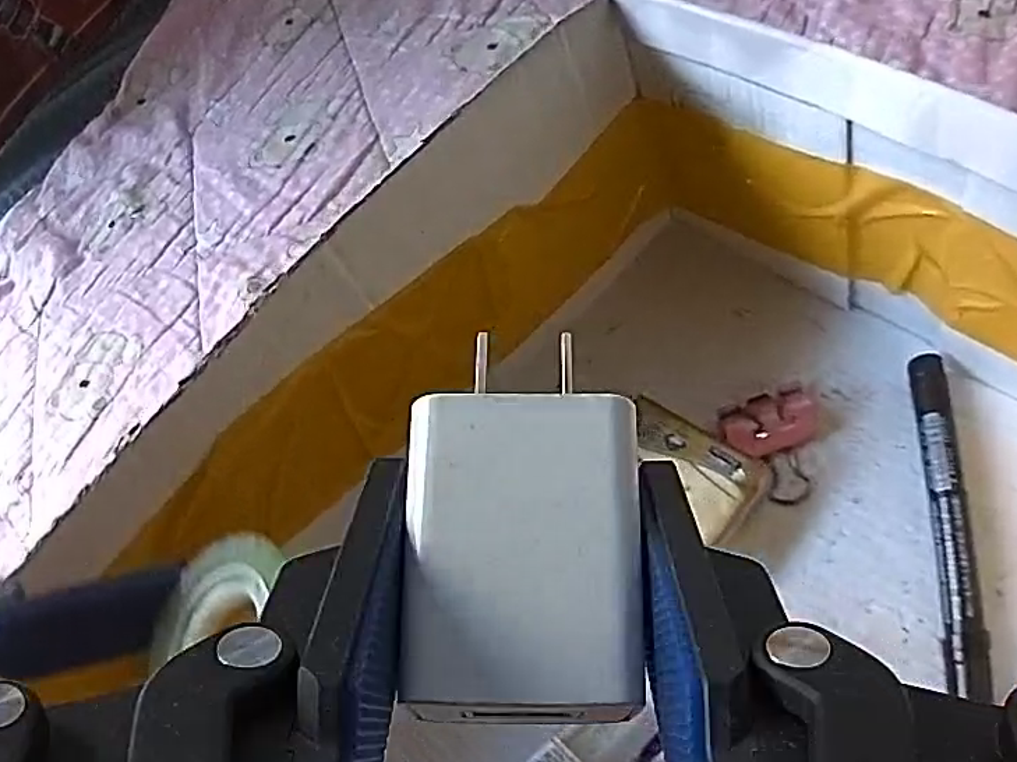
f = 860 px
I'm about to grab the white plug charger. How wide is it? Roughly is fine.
3 cm
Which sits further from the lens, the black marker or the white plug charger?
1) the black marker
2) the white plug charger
1) the black marker
